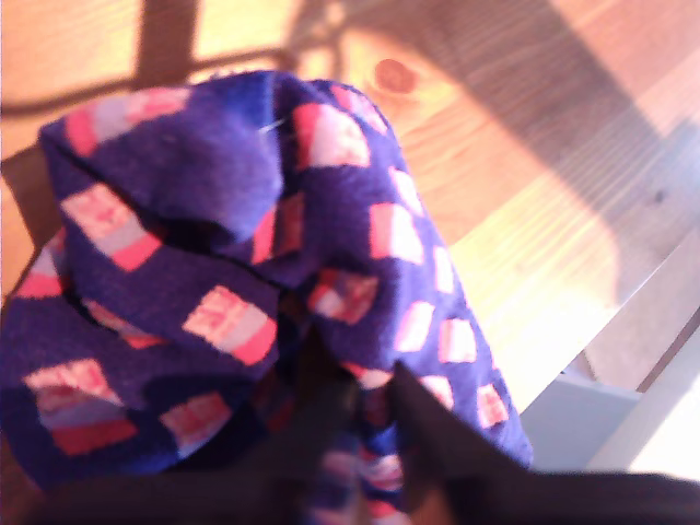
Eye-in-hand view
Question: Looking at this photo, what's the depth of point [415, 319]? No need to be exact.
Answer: around 12 cm

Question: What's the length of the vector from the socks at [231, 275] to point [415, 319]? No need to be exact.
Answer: around 5 cm

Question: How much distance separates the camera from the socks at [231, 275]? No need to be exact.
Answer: around 12 cm

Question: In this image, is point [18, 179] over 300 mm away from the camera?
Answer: nope

